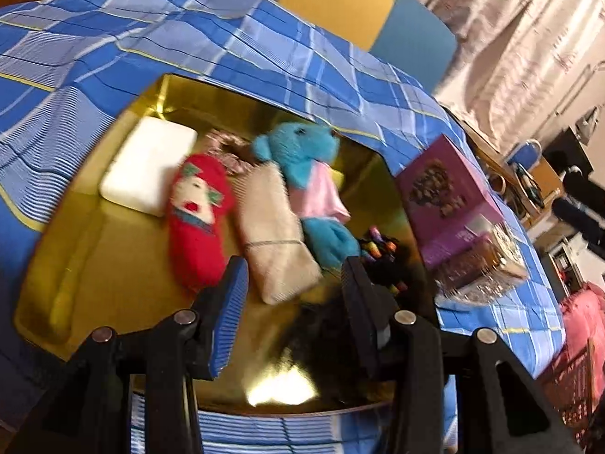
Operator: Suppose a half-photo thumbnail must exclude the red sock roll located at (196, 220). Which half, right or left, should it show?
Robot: right
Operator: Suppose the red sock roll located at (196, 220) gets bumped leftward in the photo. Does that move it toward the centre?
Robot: no
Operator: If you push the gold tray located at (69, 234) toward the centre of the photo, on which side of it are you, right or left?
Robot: left
